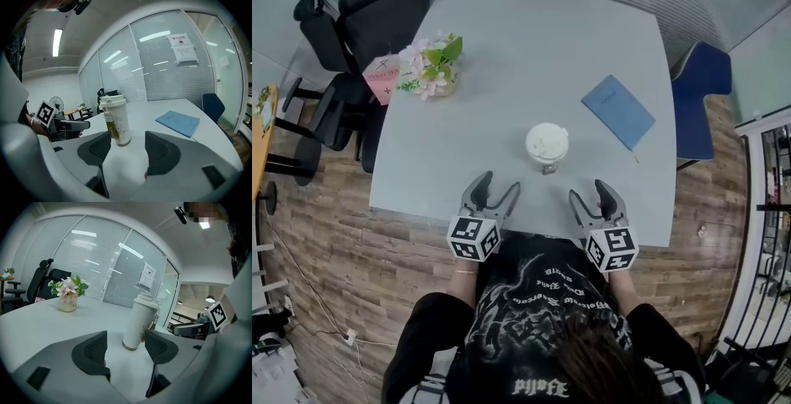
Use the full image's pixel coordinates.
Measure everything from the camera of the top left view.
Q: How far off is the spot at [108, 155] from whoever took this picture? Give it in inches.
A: 6.7 inches
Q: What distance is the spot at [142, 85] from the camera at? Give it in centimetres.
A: 95.7 centimetres
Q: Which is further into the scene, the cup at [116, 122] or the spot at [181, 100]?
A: the spot at [181, 100]
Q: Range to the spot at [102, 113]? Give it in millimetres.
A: 728 millimetres
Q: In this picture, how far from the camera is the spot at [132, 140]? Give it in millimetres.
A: 232 millimetres
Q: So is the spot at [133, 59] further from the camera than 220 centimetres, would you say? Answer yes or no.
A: no
